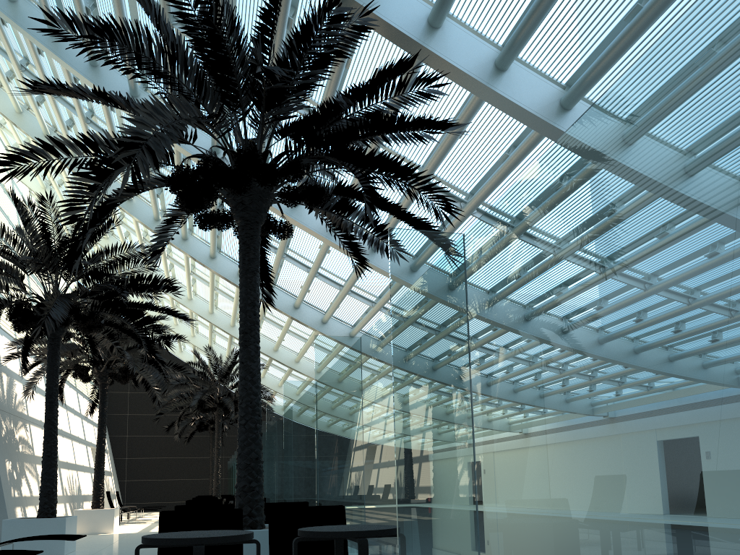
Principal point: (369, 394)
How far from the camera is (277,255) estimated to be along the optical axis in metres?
16.2

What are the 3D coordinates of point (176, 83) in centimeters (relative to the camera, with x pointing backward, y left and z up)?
(-628, 193, 310)

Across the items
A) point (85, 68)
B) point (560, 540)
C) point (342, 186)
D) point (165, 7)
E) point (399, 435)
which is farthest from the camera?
point (85, 68)

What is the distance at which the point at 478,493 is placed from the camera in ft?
12.5

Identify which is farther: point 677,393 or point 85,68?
point 85,68

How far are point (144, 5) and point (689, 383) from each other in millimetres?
6890

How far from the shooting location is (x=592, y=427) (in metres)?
2.69

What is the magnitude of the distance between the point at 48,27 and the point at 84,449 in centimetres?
1791

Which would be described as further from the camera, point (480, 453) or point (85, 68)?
point (85, 68)

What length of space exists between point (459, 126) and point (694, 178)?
176 inches

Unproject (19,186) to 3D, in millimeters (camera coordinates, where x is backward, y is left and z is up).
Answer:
(-24789, 13776, 8181)

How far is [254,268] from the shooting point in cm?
717

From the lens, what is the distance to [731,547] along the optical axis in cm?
197

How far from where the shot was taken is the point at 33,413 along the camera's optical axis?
62.9ft

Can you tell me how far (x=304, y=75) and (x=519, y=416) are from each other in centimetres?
478

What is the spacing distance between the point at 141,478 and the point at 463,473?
1344 inches

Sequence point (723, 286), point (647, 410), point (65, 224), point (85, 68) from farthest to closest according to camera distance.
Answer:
point (85, 68)
point (65, 224)
point (647, 410)
point (723, 286)

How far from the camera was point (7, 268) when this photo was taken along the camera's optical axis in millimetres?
11129

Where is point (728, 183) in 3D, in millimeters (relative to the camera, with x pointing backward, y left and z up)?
(-2002, -1138, 670)

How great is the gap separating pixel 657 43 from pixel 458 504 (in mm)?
2509

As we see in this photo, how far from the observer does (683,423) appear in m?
2.18

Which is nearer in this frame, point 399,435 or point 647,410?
point 647,410

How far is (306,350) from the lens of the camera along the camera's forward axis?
23043 millimetres
